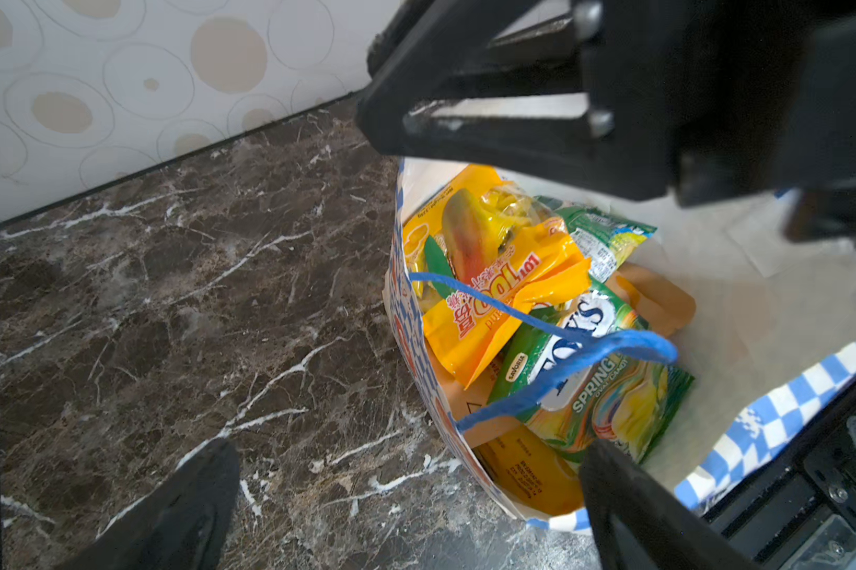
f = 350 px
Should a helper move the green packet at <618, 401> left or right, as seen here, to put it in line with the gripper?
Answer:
Left.
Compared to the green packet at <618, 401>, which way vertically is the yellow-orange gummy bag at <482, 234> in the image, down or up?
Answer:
Up.
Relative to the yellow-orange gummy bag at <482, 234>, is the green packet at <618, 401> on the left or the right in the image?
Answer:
Right.
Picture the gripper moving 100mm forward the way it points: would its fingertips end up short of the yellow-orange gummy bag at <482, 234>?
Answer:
Yep.
